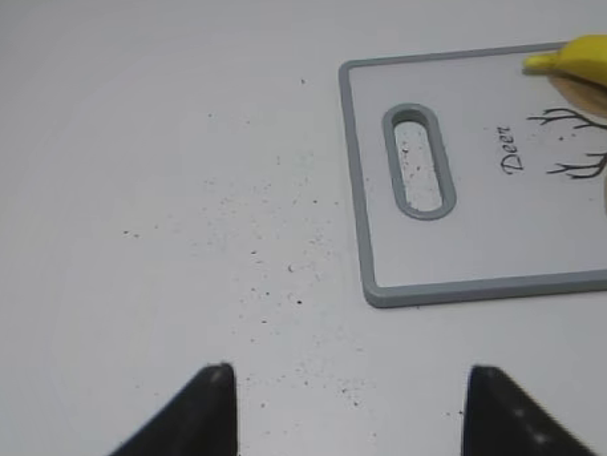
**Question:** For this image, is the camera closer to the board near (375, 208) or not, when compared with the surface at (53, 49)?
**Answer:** yep

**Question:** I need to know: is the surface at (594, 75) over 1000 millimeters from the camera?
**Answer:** nope

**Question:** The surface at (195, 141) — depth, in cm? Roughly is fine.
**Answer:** ~48 centimeters

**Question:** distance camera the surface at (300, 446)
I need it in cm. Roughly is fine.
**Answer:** ~33 centimeters

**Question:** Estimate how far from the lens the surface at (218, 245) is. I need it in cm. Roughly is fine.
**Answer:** ~42 centimeters

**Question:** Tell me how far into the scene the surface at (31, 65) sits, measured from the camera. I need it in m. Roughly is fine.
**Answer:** ~0.55 meters

